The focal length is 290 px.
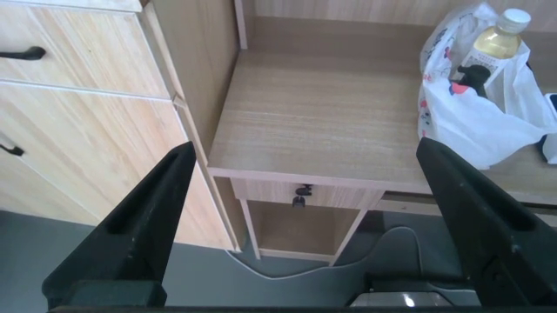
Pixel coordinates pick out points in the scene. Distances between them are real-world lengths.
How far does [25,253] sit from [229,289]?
844 millimetres

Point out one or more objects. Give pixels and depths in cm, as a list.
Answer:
- bag (474, 113): 41.8 cm

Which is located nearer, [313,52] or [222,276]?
[313,52]

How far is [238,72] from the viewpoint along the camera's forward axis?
62.1 centimetres

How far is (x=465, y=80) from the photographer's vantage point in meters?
0.441

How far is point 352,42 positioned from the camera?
0.695m

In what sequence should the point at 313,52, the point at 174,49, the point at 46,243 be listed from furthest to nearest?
the point at 46,243, the point at 313,52, the point at 174,49

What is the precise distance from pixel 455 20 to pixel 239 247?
0.917 metres

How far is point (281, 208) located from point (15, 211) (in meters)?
1.113

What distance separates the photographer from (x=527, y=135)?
44.1cm

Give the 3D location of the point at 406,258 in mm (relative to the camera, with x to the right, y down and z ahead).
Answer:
(492, 375, 1115)

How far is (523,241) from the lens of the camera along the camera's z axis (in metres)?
0.077

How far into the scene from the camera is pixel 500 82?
1.758ft

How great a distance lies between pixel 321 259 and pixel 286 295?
0.591 ft

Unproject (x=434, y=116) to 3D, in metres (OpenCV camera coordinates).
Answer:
(0.241, -0.072, 0.448)

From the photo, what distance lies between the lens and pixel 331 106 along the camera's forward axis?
571mm

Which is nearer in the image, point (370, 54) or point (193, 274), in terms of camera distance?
point (370, 54)

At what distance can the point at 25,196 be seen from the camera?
3.068 feet
